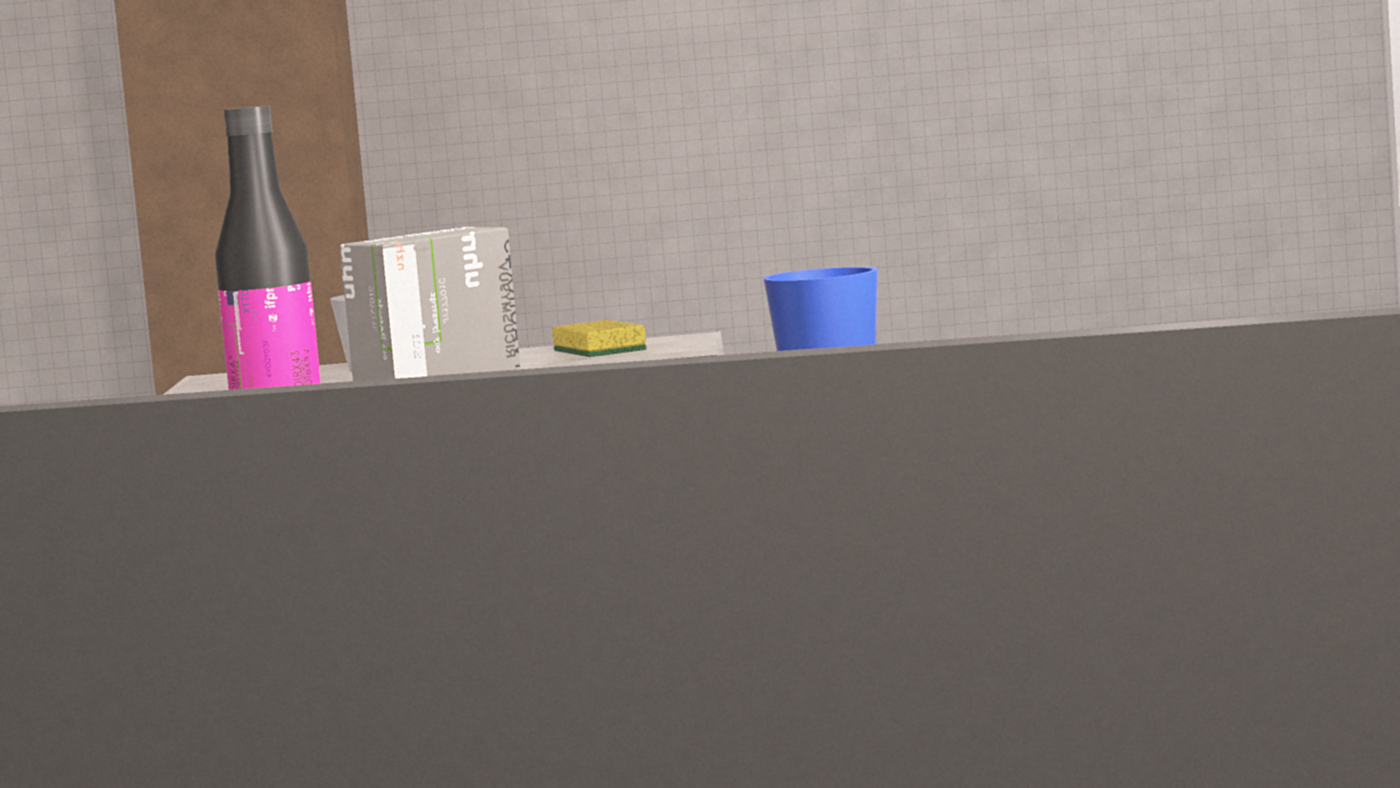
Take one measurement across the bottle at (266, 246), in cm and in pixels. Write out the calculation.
Actual size ~ 5.6 cm
Edges: (216, 251), (304, 243)
Size in the image = sqrt((304 - 216)**2 + (251 - 243)**2) = 88 px
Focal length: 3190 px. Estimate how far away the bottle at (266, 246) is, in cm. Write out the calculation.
Depth = focal length * actual size / size in the image = 3190 * 5.6 / 88 = 203.0 cm
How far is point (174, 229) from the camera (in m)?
3.985
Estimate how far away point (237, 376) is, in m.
2.067
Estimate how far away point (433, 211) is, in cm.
467.0
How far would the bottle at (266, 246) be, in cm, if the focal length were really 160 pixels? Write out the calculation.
Depth = focal length * actual size / size in the image = 160 * 5.6 / 88 = 10.2 cm
